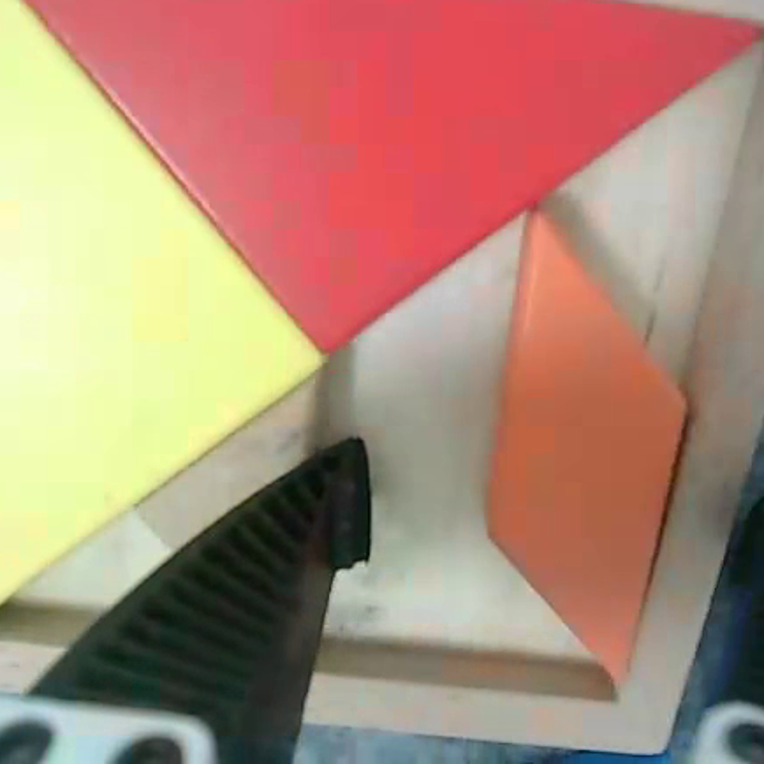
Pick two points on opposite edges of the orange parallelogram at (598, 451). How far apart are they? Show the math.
Physical size: about 2.7 cm
Edges: (495, 436), (674, 463)
Apparent size = sqrt((674 - 495)^2 + (463 - 436)^2) = 181 px
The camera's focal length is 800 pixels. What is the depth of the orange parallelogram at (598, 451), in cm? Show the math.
Distance = focal length * physical size / apparent size = 800 * 2.7 / 181 = 11.9 cm
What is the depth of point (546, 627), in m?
0.14
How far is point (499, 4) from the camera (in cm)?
10.4
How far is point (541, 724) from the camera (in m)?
0.13
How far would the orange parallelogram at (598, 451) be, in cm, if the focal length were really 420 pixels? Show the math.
Distance = focal length * physical size / apparent size = 420 * 2.7 / 181 = 6.3 cm
